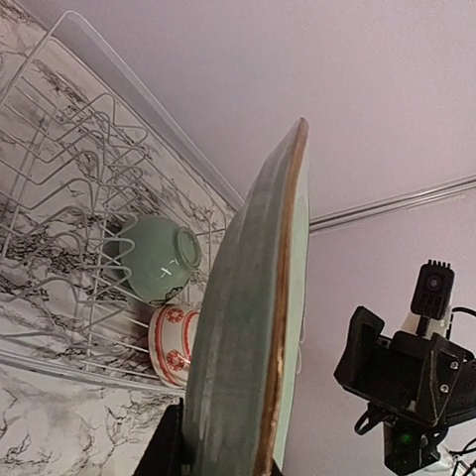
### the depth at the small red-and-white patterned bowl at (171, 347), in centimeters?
Maybe 37.3 cm.

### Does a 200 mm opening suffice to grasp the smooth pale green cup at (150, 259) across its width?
yes

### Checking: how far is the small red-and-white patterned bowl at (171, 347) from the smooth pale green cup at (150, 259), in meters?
About 0.105 m, straight-line.

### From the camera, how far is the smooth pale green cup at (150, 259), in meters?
Close to 0.380 m.

